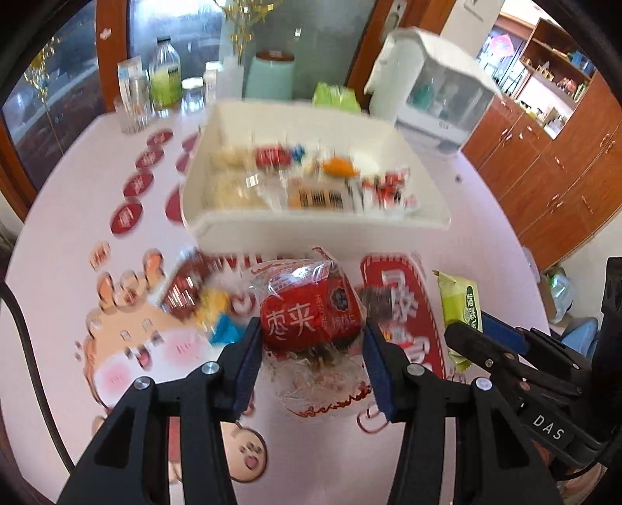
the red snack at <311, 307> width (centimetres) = 4.7
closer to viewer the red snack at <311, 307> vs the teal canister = red snack
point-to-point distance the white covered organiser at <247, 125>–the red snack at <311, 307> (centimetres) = 35.6
